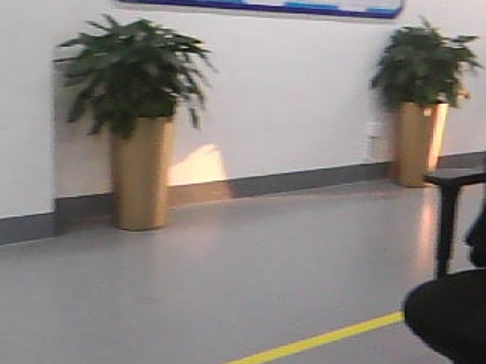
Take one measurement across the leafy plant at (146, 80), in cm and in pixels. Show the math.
Physical size ≈ 62.0 cm
Edges: (64, 68), (202, 88)
Apparent size = √((202 − 64)² + (88 − 68)²) = 139 px
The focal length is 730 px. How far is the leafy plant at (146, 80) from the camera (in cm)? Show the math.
Distance from the camera = focal length × physical size / apparent size = 730 × 62.0 / 139 = 325.6 cm
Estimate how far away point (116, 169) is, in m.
3.431
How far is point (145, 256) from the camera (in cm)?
285.9
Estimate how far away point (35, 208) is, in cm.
321.9
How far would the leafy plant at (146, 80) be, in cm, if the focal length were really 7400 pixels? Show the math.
Distance from the camera = focal length × physical size / apparent size = 7400 × 62.0 / 139 = 3300.7 cm
